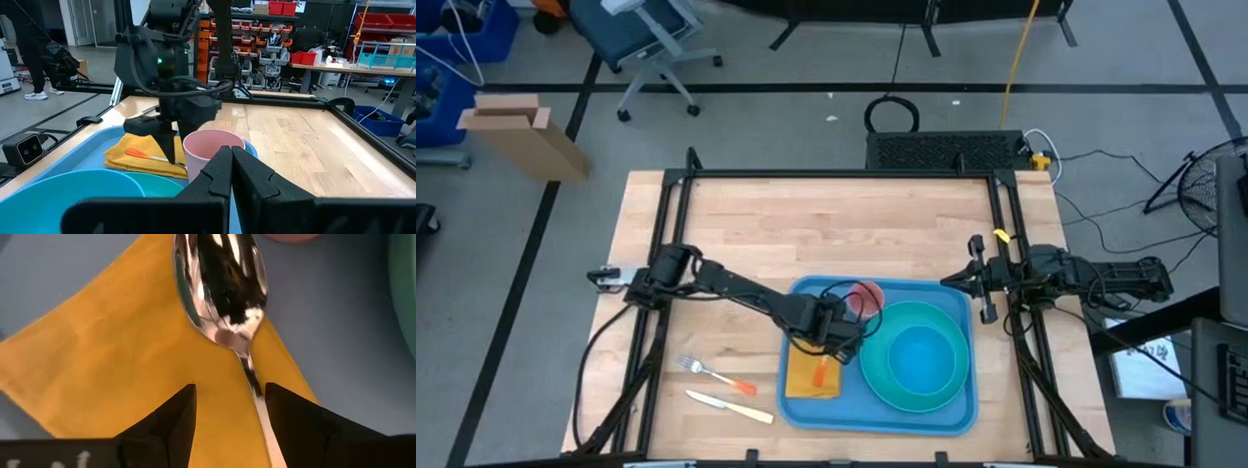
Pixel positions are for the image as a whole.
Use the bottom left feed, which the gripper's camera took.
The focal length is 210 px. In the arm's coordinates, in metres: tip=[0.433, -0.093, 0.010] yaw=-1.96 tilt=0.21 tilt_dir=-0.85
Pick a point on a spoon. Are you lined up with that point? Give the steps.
Spoon: at (221, 286)
Spot straight below the gripper: (227, 387)
Error right in the picture ≈ -0.004 m
Error up in the picture ≈ 0.051 m
Picture right, in the arm's axes = (cos(yaw), sin(yaw)) = (cos(-1.96), sin(-1.96)) = (-0.379, -0.925)
Picture up, in the arm's axes = (-sin(yaw), cos(yaw)) = (0.925, -0.379)
Move = error right × picture right + error up × picture up = -0.004 × (-0.379, -0.925) + 0.051 × (0.925, -0.379) = (0.049, -0.016) m
New position = tip + move = (0.433, -0.093) + (0.049, -0.016) = (0.482, -0.109) m
Distance to move = √(0.049² + (-0.016)²) = 0.052 m
Lined up (within 0.02 m)? 0.052 ≥ 0.02, so no
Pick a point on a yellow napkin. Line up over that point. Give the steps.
Yellow napkin: at (118, 344)
Spot straight below the gripper: (227, 387)
Error right in the picture ≈ -0.056 m
Error up in the picture ≈ 0.025 m
Picture right, in the arm's axes = (cos(yaw), sin(yaw)) = (cos(-1.96), sin(-1.96)) = (-0.379, -0.925)
Picture up, in the arm's axes = (-sin(yaw), cos(yaw)) = (0.925, -0.379)
Move = error right × picture right + error up × picture up = -0.056 × (-0.379, -0.925) + 0.025 × (0.925, -0.379) = (0.044, 0.042) m
New position = tip + move = (0.433, -0.093) + (0.044, 0.042) = (0.477, -0.051) m
Distance to move = √(0.044² + 0.042²) = 0.061 m
Lined up before moving (within 0.02 m)? 0.061 ≥ 0.02, so no
